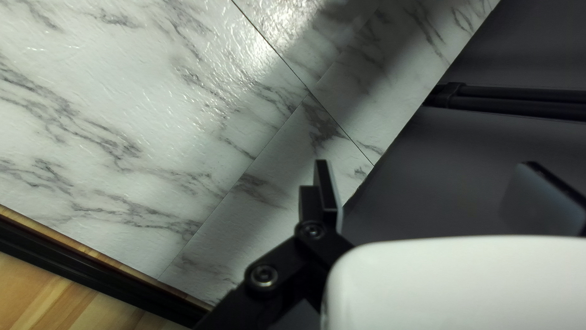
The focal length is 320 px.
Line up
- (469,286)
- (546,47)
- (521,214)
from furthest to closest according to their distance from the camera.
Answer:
(546,47), (521,214), (469,286)

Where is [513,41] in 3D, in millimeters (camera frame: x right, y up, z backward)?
(330, 180, -461)

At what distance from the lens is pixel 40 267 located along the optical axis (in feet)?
0.969

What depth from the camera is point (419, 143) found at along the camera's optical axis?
0.465m

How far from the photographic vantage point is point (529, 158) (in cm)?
35.7

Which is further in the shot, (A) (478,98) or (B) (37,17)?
(A) (478,98)

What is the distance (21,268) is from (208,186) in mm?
182

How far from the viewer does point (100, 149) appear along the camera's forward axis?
0.299 metres

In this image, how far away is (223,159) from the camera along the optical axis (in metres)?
0.356

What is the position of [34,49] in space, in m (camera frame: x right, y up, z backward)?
(-0.201, 0.095, -0.259)

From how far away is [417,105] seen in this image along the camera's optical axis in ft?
1.546

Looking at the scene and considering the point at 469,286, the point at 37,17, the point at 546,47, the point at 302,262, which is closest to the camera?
the point at 469,286

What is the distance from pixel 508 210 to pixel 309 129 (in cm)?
26.9

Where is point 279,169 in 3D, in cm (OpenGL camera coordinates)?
(-0.6, -0.4, -39.2)

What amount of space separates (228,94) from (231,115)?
0.023m

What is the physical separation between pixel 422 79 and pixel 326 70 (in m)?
0.167

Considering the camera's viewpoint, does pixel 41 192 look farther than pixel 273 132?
No

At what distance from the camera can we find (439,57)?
18.46 inches

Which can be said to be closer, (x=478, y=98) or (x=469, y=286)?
(x=469, y=286)

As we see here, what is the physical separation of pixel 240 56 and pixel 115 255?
0.242 metres

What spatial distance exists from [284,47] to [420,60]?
0.215 m

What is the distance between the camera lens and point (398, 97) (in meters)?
0.450

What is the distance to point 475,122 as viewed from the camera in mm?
424
